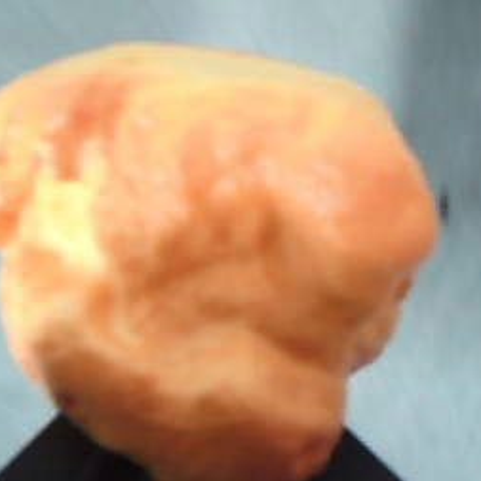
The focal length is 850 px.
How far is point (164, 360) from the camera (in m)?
0.079
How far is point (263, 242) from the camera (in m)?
0.080
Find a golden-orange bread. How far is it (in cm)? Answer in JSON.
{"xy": [210, 219], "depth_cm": 8.0}
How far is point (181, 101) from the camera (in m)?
0.086
